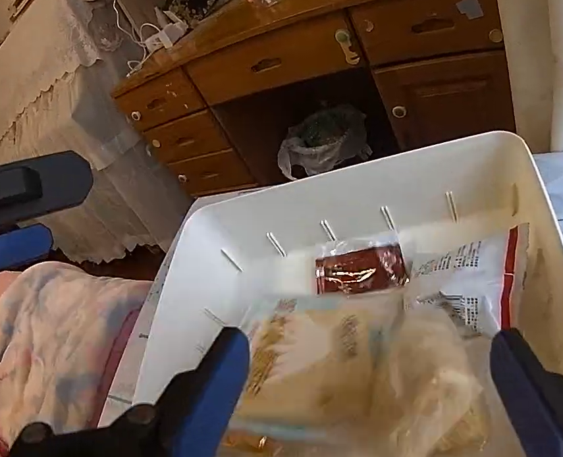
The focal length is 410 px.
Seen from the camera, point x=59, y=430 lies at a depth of 0.595m.
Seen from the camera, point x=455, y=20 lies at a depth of 0.686m.
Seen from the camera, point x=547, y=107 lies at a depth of 0.338m.
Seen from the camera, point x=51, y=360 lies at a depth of 0.760m.
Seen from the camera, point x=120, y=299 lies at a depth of 0.719m.
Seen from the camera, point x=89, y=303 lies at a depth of 0.768m.
